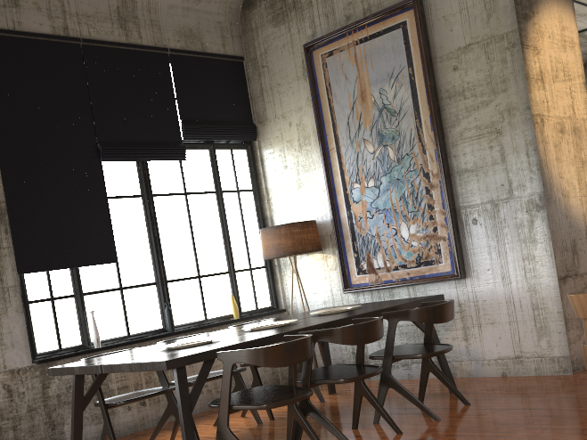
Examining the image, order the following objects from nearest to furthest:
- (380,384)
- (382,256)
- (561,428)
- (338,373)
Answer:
(561,428)
(338,373)
(380,384)
(382,256)

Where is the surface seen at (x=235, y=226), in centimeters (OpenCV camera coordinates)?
(-75, 9, 1025)

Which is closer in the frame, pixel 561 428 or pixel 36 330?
pixel 561 428

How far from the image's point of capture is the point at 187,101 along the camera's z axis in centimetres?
988

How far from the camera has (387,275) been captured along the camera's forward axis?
30.8 ft

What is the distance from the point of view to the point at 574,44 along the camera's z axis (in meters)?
9.30

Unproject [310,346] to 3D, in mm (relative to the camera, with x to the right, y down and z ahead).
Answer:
(125, 928, 5748)

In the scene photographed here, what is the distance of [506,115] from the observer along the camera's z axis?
27.6 ft

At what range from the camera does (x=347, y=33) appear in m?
9.60

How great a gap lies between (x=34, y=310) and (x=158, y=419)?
6.31 feet

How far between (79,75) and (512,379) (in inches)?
224

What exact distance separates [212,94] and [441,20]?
300 cm

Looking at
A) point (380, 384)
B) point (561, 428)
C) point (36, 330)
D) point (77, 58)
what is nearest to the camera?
point (561, 428)

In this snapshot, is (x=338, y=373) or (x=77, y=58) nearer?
(x=338, y=373)

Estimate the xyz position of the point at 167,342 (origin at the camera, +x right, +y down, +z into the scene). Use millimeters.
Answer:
(-1200, 1161, 7375)

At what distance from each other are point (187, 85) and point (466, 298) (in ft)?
13.9

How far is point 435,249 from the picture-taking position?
897 centimetres

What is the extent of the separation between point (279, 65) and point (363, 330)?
5123mm

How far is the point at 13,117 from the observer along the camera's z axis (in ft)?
26.4

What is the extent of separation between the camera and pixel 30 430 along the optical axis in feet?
24.7

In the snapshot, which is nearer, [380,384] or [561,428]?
[561,428]

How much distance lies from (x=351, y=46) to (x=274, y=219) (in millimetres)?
2446

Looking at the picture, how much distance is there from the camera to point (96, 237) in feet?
28.0
